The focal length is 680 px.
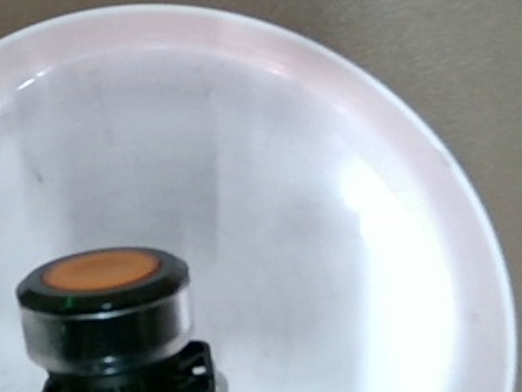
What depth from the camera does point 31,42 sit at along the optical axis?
0.163 m

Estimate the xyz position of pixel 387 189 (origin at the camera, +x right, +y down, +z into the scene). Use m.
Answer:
(0.032, -0.002, 0.180)

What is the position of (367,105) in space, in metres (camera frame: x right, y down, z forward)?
(0.026, -0.022, 0.169)

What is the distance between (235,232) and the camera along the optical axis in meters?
0.186

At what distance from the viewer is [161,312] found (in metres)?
0.128

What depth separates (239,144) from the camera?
181 millimetres

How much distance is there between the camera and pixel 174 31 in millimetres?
167

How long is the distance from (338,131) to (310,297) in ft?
0.154

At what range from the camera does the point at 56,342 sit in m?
0.124

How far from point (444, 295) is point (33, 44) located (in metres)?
0.125

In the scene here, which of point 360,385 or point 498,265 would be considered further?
point 360,385

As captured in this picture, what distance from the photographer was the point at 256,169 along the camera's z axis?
0.182 metres

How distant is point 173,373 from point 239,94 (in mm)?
75

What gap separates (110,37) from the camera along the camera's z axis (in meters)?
0.167

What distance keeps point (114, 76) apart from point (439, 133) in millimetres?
88

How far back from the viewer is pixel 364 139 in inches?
6.91

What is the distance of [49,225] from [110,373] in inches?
2.83

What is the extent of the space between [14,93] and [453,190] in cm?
11.5

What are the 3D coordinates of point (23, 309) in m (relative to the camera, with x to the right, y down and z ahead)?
(-0.046, 0.022, 0.127)
